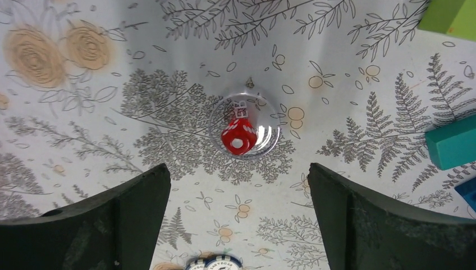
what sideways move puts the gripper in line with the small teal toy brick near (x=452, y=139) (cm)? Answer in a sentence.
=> The sideways correction needed to align the end effector with the small teal toy brick near (x=452, y=139) is 13.2 cm right.
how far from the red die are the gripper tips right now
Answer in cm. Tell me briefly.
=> The red die sits 2.0 cm from the gripper's fingertips.
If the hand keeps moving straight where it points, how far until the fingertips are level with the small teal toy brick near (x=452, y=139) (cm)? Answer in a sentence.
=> In the pointing direction, the distance still to close between the jaws and the small teal toy brick near (x=452, y=139) is 1.3 cm.
